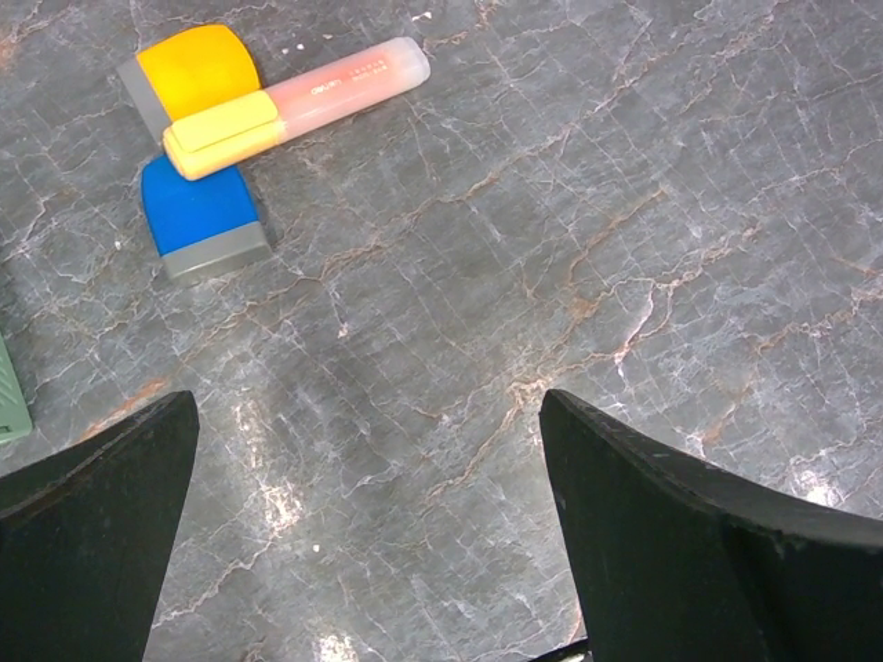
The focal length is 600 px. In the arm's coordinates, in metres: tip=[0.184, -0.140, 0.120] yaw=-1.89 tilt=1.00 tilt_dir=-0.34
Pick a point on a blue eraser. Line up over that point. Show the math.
Blue eraser: pixel (202, 214)
Where the gripper would land: (363, 405)
Offset right in the image ≈ -0.066 m
Offset up in the image ≈ 0.077 m
Image right, in the arm's axes = (cos(yaw), sin(yaw)) = (cos(-1.89), sin(-1.89)) = (-0.314, -0.949)
Image up, in the arm's axes = (-sin(yaw), cos(yaw)) = (0.949, -0.314)
Move = offset right · image right + offset up · image up = -0.066 · (-0.314, -0.949) + 0.077 · (0.949, -0.314) = (0.094, 0.038) m
Target = tip + move = (0.184, -0.140) + (0.094, 0.038) = (0.278, -0.102) m
Distance to move = √(0.094² + 0.038²) = 0.101 m
Lined up already (within 0.02 m)? 0.101 ≥ 0.02, so no
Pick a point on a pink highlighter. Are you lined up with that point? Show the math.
Pink highlighter: pixel (231, 131)
Where the gripper would land: (363, 405)
Offset right in the image ≈ -0.052 m
Offset up in the image ≈ 0.107 m
Image right, in the arm's axes = (cos(yaw), sin(yaw)) = (cos(-1.89), sin(-1.89)) = (-0.314, -0.949)
Image up, in the arm's axes = (-sin(yaw), cos(yaw)) = (0.949, -0.314)
Move = offset right · image right + offset up · image up = -0.052 · (-0.314, -0.949) + 0.107 · (0.949, -0.314) = (0.118, 0.016) m
Target = tip + move = (0.184, -0.140) + (0.118, 0.016) = (0.302, -0.124) m
Distance to move = √(0.118² + 0.016²) = 0.119 m
Lined up (within 0.02 m)? 0.119 ≥ 0.02, so no
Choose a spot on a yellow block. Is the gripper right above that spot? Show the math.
Yellow block: pixel (197, 68)
Where the gripper would land: (363, 405)
Offset right in the image ≈ -0.069 m
Offset up in the image ≈ 0.141 m
Image right, in the arm's axes = (cos(yaw), sin(yaw)) = (cos(-1.89), sin(-1.89)) = (-0.314, -0.949)
Image up, in the arm's axes = (-sin(yaw), cos(yaw)) = (0.949, -0.314)
Move = offset right · image right + offset up · image up = -0.069 · (-0.314, -0.949) + 0.141 · (0.949, -0.314) = (0.155, 0.021) m
Target = tip + move = (0.184, -0.140) + (0.155, 0.021) = (0.339, -0.119) m
Distance to move = √(0.155² + 0.021²) = 0.156 m
Lined up (within 0.02 m)? 0.156 ≥ 0.02, so no
